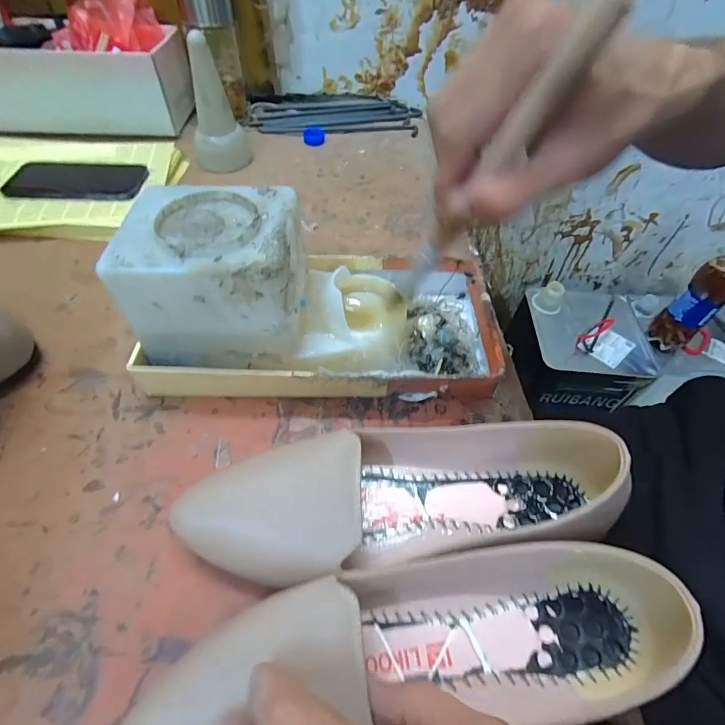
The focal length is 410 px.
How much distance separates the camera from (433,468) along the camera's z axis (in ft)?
0.934

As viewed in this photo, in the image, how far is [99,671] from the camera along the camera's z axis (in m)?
0.221

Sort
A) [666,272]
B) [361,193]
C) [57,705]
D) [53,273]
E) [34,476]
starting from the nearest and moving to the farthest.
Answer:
[57,705], [34,476], [53,273], [361,193], [666,272]

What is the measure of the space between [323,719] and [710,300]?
0.972m

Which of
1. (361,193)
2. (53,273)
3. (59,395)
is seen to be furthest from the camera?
(361,193)

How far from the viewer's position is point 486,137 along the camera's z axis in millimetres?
199

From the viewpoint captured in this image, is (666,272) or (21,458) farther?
(666,272)

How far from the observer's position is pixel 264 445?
0.307m

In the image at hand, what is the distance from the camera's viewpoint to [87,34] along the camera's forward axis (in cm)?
52.0

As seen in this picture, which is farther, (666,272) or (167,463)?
(666,272)

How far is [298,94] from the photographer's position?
0.649 metres

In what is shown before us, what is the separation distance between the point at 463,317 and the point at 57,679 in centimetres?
37.0

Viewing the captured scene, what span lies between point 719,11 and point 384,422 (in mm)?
832

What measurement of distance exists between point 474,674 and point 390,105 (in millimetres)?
713

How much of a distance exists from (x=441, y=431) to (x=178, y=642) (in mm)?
192

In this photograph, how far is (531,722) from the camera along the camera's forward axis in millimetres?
204

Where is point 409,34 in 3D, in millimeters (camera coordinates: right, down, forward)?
(69, -483, 606)

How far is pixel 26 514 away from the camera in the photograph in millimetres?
270

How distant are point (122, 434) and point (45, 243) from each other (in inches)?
10.83

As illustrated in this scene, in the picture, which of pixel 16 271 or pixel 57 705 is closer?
pixel 57 705

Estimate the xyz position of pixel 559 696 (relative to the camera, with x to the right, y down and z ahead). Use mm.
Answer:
(100, 170, 210)

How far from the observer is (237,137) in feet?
1.729

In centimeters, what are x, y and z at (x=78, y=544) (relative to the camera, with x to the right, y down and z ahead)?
(-17.9, 11.5, 26.0)
